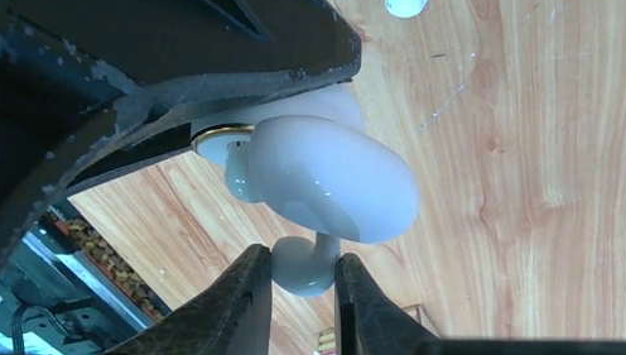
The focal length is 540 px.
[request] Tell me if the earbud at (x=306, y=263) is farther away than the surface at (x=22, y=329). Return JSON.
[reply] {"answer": false}
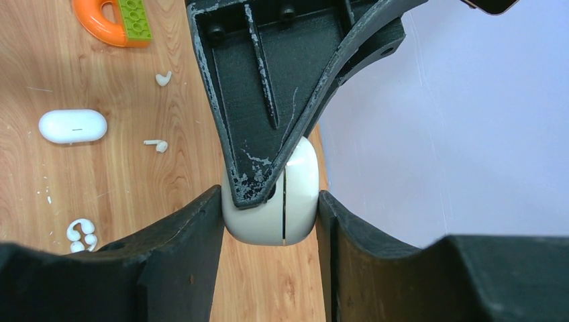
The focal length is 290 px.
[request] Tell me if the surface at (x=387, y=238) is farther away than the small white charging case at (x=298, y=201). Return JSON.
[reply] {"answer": false}
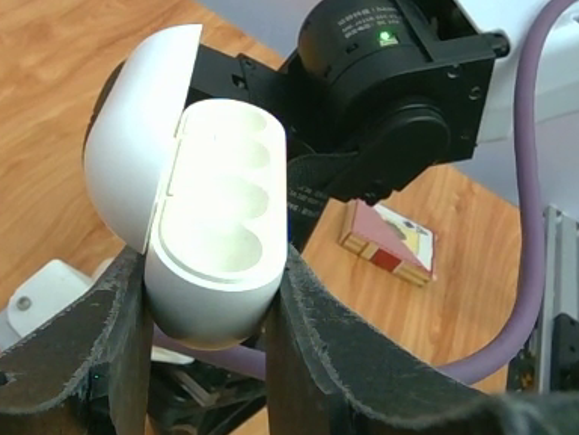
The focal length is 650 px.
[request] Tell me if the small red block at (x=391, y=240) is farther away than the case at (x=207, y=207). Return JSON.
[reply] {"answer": true}
